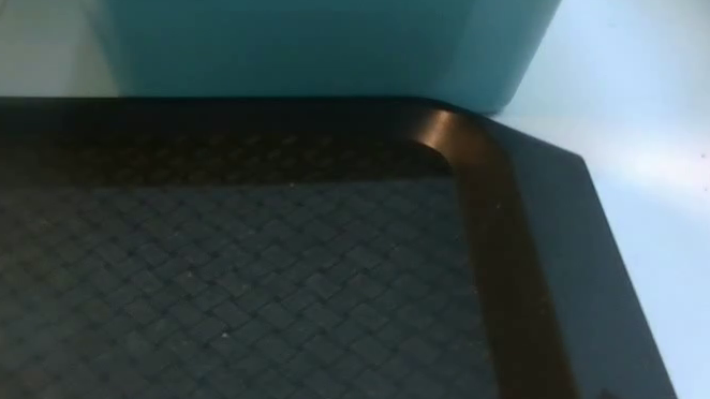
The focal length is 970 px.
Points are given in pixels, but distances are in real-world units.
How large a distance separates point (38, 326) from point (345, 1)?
0.166 m

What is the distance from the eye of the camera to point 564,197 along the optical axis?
1.095 ft

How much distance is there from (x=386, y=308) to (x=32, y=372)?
0.117m

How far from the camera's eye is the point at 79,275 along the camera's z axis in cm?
33.4

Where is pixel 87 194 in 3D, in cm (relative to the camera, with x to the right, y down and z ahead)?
(-10.4, -0.2, 37.0)

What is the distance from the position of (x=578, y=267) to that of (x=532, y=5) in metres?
0.125

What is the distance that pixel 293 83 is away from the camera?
414 millimetres

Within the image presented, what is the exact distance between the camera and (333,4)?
0.376 m

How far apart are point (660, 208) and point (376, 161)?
0.108 meters

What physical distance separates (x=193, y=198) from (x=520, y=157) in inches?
4.82

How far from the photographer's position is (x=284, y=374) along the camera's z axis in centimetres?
30.1

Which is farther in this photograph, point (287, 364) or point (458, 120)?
point (458, 120)

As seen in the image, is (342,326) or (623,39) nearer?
(342,326)

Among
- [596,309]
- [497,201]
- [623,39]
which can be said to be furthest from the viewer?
[623,39]

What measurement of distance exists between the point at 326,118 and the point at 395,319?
4.49 inches

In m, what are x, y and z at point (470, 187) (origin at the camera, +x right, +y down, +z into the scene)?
(0.044, -0.005, 0.377)

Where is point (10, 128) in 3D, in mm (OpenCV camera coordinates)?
(-144, -30, 397)

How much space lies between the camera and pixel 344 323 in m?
0.321

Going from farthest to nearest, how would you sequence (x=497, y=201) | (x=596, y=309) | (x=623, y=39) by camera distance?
(x=623, y=39), (x=497, y=201), (x=596, y=309)

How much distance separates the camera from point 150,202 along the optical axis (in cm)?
36.8

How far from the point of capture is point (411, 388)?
0.983ft

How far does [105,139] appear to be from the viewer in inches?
15.62

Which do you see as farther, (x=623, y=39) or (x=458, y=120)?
(x=623, y=39)
